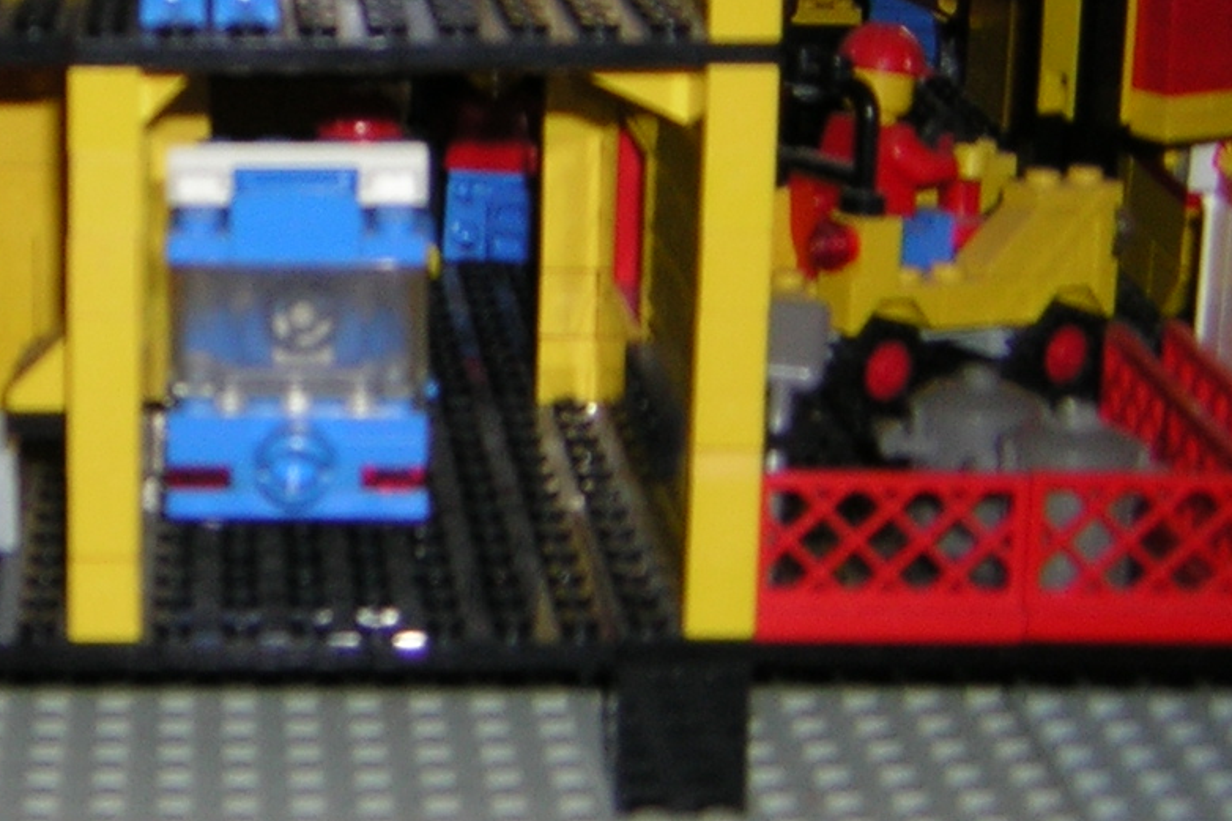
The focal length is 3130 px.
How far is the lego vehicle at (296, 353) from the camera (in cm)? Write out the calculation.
Edge pixels: (296, 143), (296, 520)
Physical size ≈ 5.0 cm
Size in the image = 520 - 143 = 377 px
Distance from the camera = focal length * physical size / size in the image = 3130 * 5.0 / 377 = 41.5 cm
